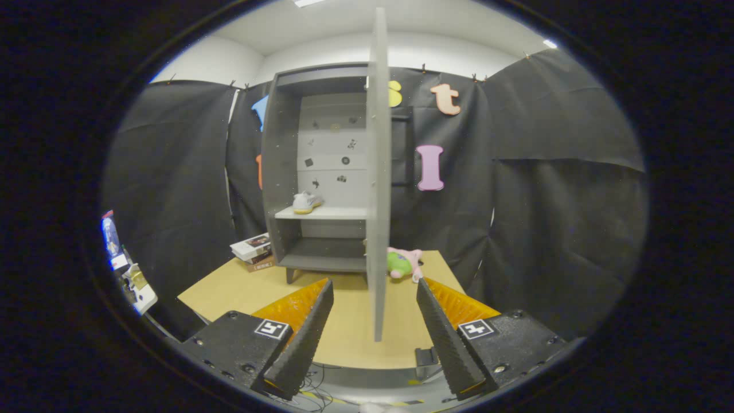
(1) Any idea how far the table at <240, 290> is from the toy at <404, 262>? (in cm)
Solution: 69.9
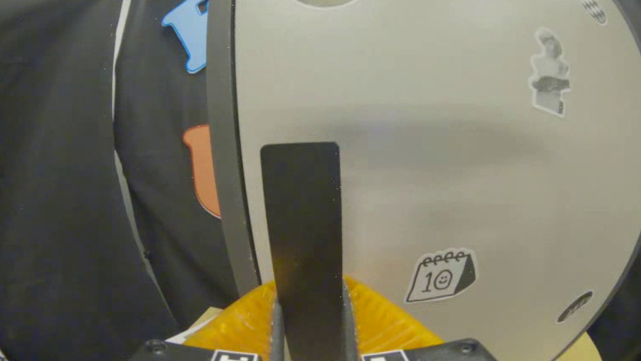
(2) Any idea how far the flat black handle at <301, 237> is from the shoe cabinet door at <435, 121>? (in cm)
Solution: 8.8
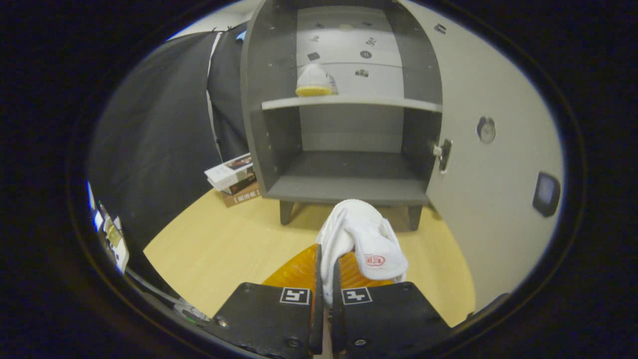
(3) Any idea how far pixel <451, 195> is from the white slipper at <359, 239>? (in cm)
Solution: 18.4
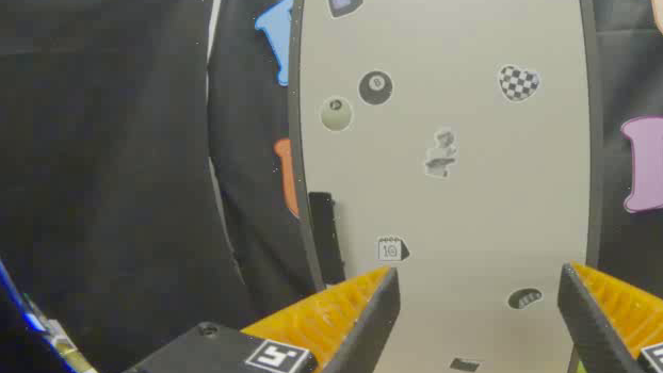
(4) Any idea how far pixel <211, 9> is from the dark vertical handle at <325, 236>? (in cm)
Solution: 112.8
